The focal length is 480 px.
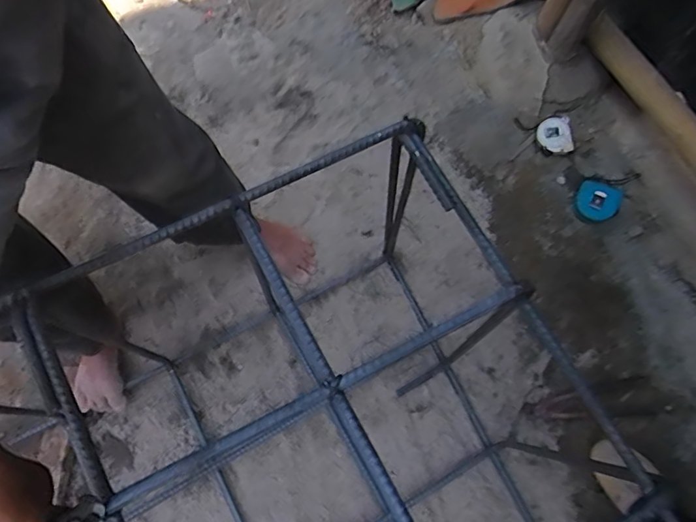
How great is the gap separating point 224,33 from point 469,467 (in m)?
1.060

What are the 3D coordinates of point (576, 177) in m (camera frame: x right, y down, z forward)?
(0.428, -0.157, 0.904)

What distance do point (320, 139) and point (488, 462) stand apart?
0.728 meters

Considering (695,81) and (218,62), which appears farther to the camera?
(218,62)

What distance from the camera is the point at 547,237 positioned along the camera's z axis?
89.5 centimetres

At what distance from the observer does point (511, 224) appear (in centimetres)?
93.3

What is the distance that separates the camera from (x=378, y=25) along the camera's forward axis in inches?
43.85

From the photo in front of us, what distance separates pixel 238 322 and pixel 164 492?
0.326 m

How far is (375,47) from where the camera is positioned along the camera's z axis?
1.102m

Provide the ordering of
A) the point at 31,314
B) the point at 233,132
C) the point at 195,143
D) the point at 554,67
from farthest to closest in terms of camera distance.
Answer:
1. the point at 233,132
2. the point at 554,67
3. the point at 195,143
4. the point at 31,314

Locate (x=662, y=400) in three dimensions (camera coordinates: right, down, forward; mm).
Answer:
(528, 235, 809)

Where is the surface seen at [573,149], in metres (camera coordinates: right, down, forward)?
(0.424, -0.209, 0.904)

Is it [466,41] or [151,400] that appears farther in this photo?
[466,41]

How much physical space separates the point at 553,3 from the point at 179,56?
80.8cm

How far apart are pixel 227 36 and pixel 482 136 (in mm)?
631

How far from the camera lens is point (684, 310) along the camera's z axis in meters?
0.825

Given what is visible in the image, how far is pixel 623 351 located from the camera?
832mm

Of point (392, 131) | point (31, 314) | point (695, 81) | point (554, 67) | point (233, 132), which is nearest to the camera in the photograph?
point (31, 314)

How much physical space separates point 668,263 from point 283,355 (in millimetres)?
718

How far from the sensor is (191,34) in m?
1.129

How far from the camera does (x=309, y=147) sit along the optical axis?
1.062 meters

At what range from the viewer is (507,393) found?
886mm

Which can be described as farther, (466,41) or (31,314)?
(466,41)
